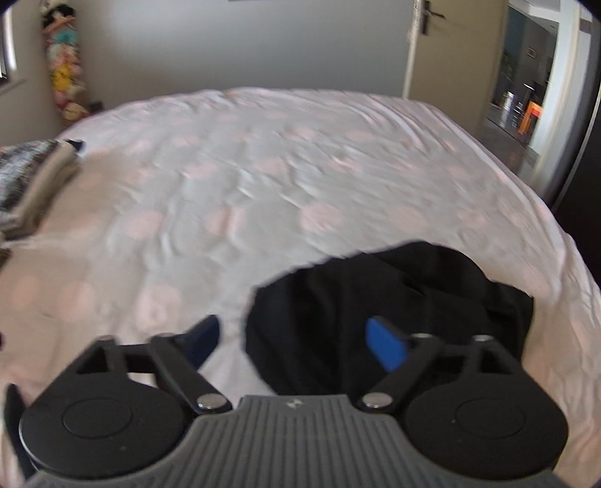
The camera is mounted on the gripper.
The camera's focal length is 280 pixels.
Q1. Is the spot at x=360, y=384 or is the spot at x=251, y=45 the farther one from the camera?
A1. The more distant is the spot at x=251, y=45.

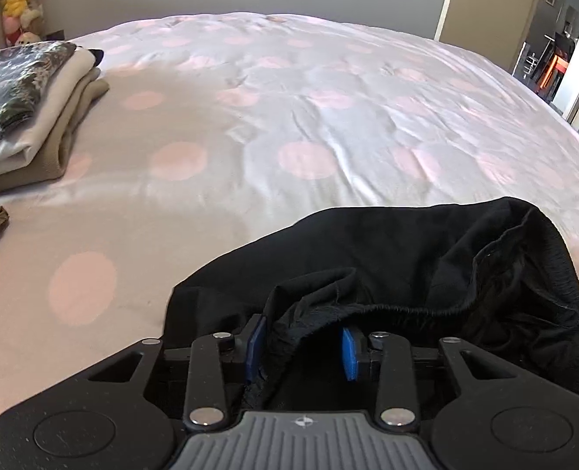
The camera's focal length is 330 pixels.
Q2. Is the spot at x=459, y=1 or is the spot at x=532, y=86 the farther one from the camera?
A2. The more distant is the spot at x=532, y=86.

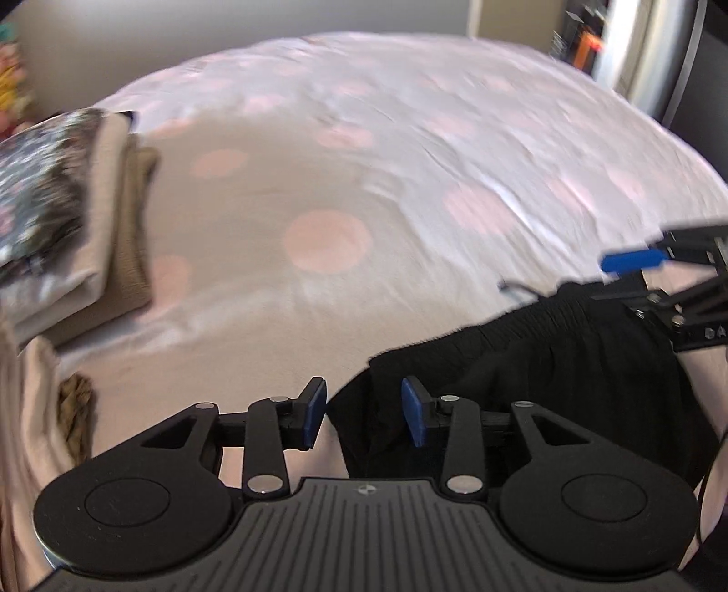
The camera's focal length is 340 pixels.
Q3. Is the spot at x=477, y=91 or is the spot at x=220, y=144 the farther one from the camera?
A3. The more distant is the spot at x=477, y=91.

